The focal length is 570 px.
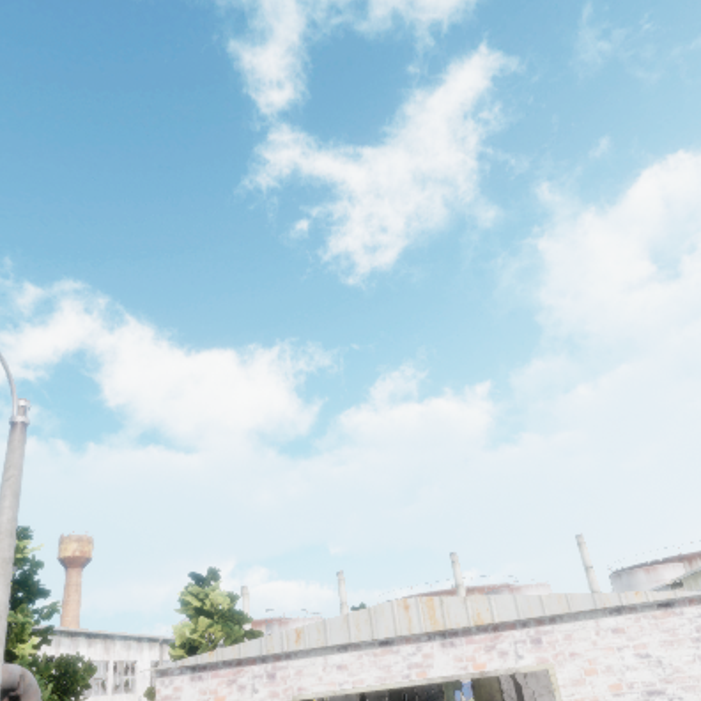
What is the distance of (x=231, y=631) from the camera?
984 inches

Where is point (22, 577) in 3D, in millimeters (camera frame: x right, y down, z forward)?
(-8349, 5899, 13553)

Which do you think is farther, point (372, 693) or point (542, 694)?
point (372, 693)

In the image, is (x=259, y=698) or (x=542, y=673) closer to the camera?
(x=259, y=698)

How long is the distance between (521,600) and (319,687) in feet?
16.2

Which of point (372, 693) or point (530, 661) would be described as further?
point (372, 693)

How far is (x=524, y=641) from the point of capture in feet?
37.9

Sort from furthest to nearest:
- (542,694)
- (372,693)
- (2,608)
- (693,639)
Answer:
(372,693), (542,694), (693,639), (2,608)

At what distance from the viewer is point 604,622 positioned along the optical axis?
11464mm

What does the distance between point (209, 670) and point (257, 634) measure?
1422cm

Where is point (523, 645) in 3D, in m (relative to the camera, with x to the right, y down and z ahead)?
(3.72, 6.48, 11.53)

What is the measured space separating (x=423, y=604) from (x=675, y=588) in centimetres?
3762

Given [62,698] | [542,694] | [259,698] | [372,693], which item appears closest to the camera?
[259,698]

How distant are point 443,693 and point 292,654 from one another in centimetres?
4800

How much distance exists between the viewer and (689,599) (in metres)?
11.4

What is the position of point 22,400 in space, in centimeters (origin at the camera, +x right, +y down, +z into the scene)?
(-535, 93, 908)

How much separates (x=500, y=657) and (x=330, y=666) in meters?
3.79

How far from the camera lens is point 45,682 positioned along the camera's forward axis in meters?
13.8

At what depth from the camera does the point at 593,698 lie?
10787 mm

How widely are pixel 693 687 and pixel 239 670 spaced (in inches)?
380

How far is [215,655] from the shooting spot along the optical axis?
490 inches

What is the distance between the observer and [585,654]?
442 inches

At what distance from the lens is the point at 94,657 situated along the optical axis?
1599 inches
